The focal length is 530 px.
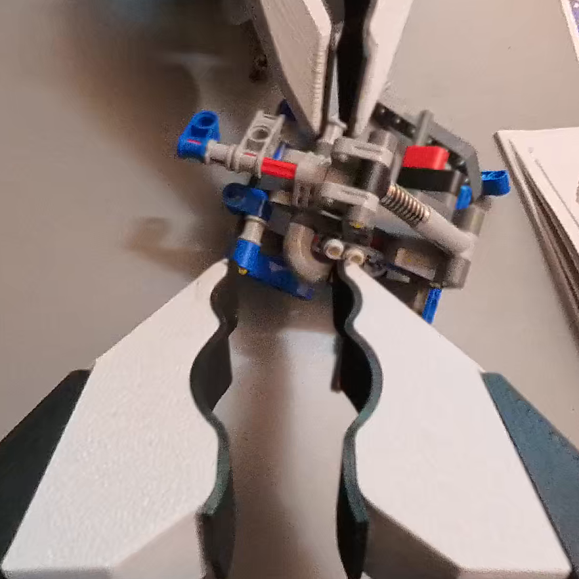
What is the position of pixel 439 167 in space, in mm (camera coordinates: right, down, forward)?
(43, -34, 154)

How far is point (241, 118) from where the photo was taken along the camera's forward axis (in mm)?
214

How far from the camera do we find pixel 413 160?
15.6 centimetres

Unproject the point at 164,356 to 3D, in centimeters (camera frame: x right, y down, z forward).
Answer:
(-2.3, 1.3, 9.6)

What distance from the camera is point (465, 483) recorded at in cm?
7.2

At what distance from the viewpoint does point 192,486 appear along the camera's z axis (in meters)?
0.071

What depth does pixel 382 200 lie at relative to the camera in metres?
0.140

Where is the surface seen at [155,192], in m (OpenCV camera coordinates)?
(-0.049, -0.034, 0.192)

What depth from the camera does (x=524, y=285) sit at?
215 millimetres

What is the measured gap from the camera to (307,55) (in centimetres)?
14.4

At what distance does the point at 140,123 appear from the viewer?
0.202 meters

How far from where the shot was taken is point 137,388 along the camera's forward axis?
8.8 cm
